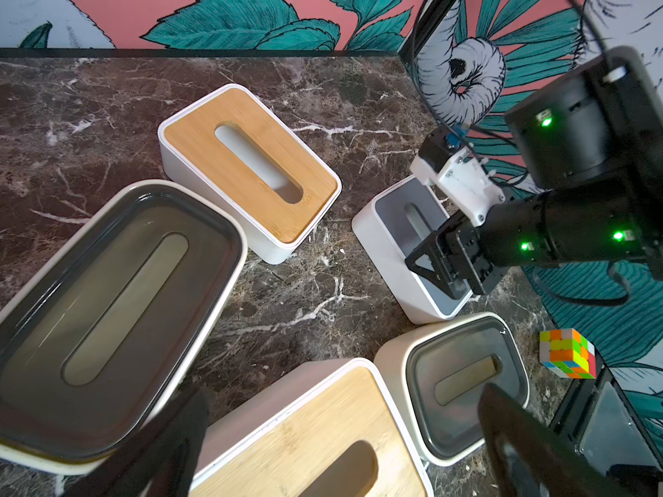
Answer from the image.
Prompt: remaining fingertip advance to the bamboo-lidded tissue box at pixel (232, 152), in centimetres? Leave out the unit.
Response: 25.2

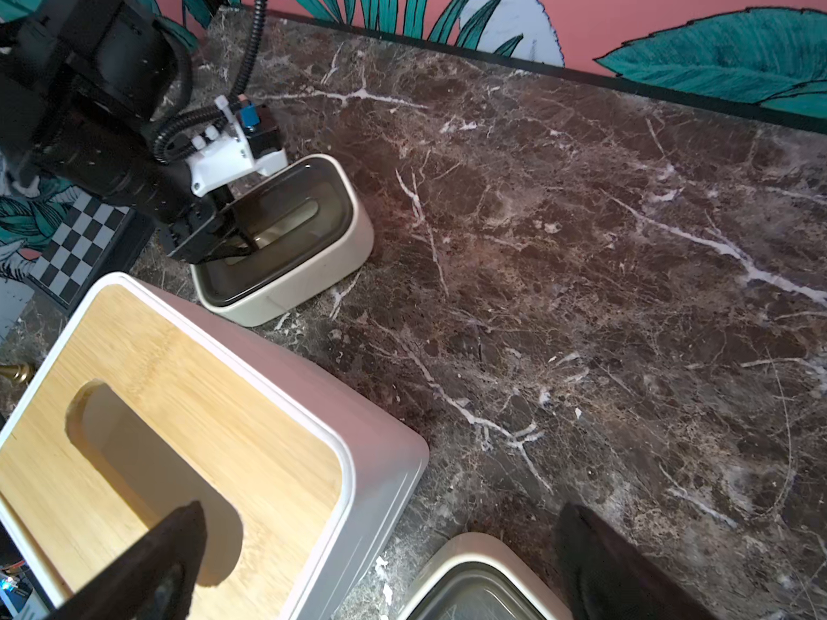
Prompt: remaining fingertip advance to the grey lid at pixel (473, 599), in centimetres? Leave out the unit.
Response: 8.5

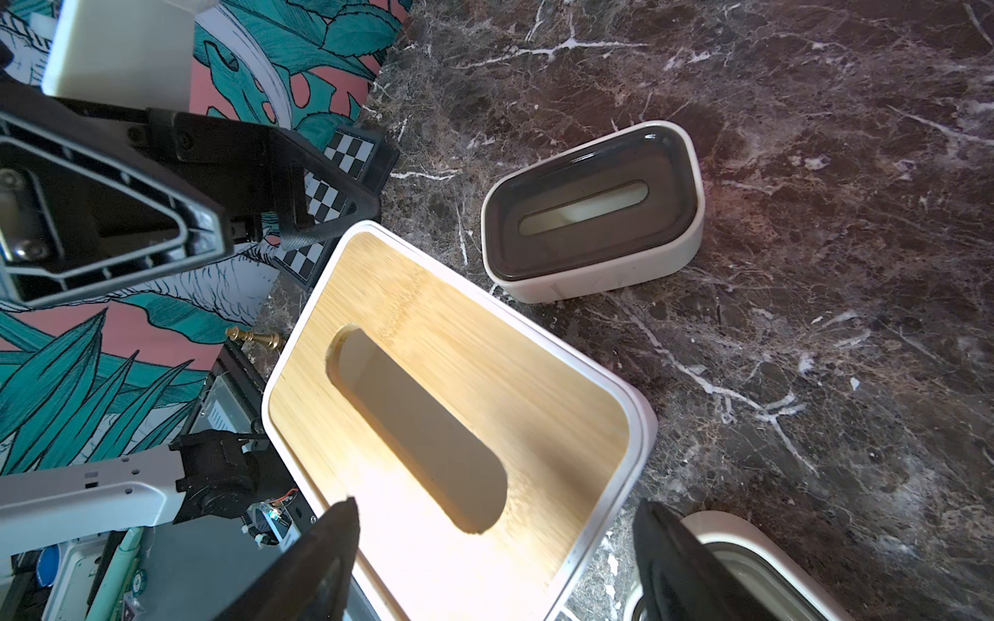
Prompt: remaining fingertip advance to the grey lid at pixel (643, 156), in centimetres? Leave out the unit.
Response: 27.4

